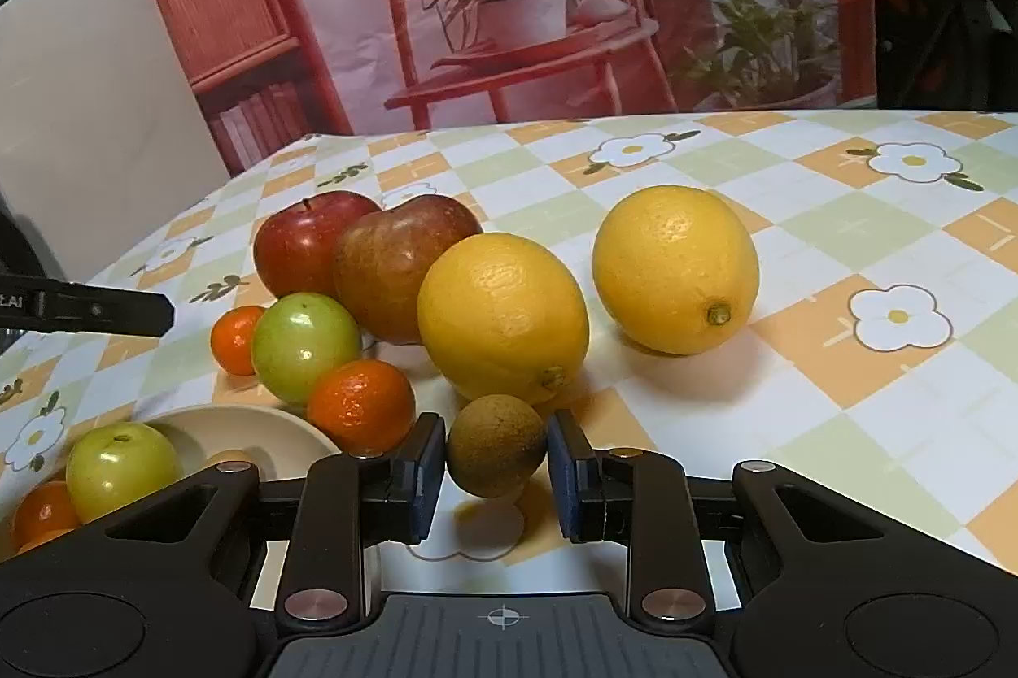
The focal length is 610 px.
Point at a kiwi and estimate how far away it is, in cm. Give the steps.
Position in the image: (499, 433)
Endpoints: (495, 394), (495, 497)
Span in the image = 497 - 394 = 103 px
True span ≈ 2.5 cm
Distance from the camera = focal length · true span / span in the image = 610 · 2.5 / 103 = 14.8 cm
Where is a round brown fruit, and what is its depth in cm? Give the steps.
Position in the image: (386, 254)
Endpoints: (361, 323), (433, 194)
Span in the image = √((433 - 361)² + (323 - 194)²) = 148 px
True span ≈ 6.0 cm
Distance from the camera = focal length · true span / span in the image = 610 · 6.0 / 148 = 24.7 cm
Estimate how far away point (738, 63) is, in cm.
98.5
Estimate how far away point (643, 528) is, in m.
0.075
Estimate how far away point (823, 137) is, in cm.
32.8
